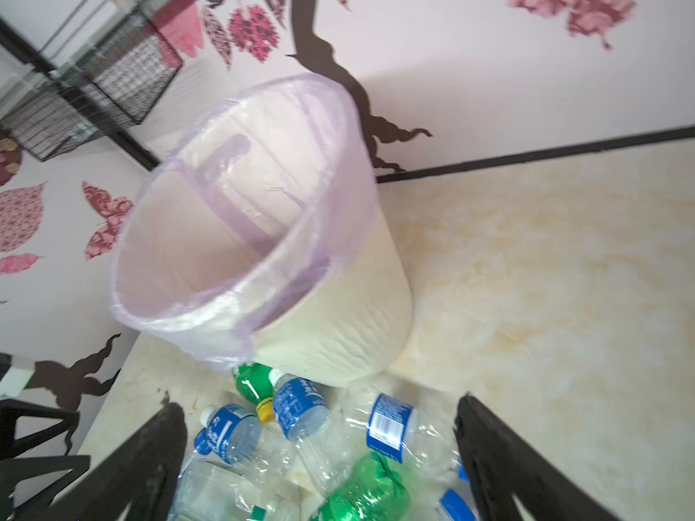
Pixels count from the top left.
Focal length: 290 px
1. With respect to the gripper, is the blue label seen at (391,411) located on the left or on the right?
Right.
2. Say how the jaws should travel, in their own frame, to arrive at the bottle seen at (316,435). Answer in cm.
Left 0.2 centimetres, then down 26.6 centimetres, then forward 16.1 centimetres.
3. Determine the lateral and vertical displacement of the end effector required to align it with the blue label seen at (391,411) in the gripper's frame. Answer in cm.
Right 8.3 centimetres, then down 21.4 centimetres.
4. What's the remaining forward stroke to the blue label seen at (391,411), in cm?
15.3 centimetres.
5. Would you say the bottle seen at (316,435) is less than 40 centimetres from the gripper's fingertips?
Yes.
